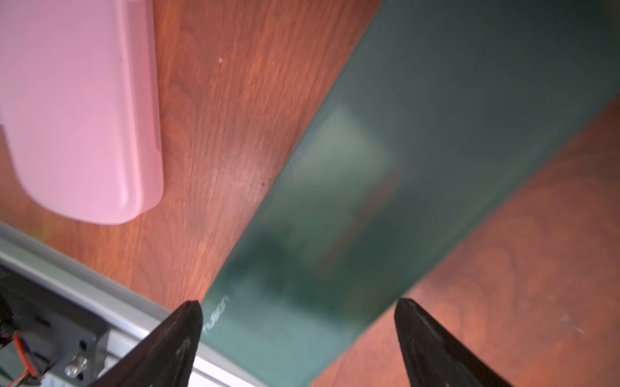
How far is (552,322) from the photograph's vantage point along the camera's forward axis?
11.0 cm

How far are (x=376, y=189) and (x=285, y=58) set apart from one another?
0.067 meters

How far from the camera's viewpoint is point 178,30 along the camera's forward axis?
0.098m

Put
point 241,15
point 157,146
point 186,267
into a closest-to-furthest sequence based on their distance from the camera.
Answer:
point 241,15 < point 157,146 < point 186,267

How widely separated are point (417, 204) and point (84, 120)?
16.1 cm

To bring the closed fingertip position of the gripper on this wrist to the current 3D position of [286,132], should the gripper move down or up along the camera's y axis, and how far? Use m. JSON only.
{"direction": "up", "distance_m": 0.077}

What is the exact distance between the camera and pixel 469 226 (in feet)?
0.330

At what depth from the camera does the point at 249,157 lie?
4.29 inches

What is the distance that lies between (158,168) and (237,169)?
0.044 m

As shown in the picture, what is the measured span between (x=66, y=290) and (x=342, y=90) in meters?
0.226

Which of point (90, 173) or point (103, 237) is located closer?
point (90, 173)

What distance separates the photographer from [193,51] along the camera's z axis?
0.325 feet

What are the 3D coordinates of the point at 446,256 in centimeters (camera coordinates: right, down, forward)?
(7.1, 3.0, 10.7)

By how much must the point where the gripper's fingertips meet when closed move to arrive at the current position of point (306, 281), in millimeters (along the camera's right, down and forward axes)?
(2, -5, 22)

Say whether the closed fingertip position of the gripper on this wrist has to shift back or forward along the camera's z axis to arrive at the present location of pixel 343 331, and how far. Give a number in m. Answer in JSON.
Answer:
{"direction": "forward", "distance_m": 0.029}

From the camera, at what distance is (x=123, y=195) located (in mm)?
110

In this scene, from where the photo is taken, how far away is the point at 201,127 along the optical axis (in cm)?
10.9

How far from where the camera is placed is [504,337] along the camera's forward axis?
116 mm

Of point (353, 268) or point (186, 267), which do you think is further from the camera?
point (186, 267)

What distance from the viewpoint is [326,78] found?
0.094m

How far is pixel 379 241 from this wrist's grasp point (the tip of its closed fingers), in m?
0.048

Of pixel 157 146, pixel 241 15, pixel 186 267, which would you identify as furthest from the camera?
pixel 186 267

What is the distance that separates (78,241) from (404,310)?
20.0 cm

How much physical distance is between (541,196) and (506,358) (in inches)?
3.48

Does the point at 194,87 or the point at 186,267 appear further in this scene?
the point at 186,267

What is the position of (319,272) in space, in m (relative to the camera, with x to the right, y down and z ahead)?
(0.009, 0.040, 0.115)

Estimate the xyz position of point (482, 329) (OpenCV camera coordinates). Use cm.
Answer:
(9.8, 7.0, 11.7)
